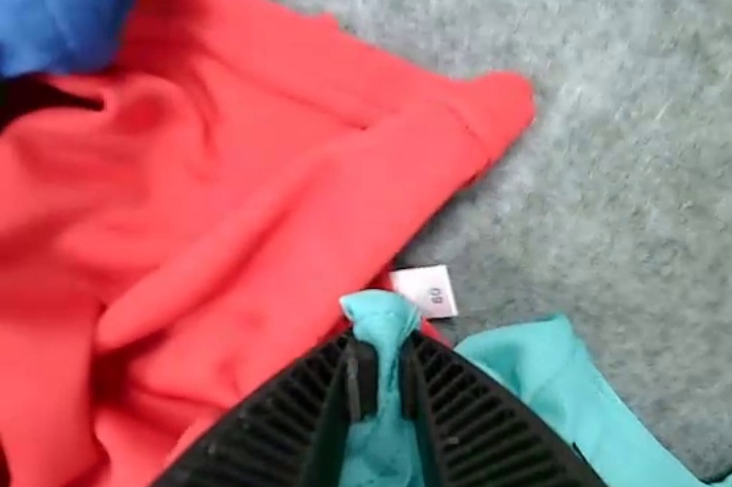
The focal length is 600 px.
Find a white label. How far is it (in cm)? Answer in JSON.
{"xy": [424, 291], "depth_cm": 16.4}
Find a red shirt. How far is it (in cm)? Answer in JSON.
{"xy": [198, 201], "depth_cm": 14.9}
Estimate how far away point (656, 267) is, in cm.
16.7
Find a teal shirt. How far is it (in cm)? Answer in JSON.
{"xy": [622, 450], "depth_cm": 15.7}
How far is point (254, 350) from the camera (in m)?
0.14
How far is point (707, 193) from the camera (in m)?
0.16
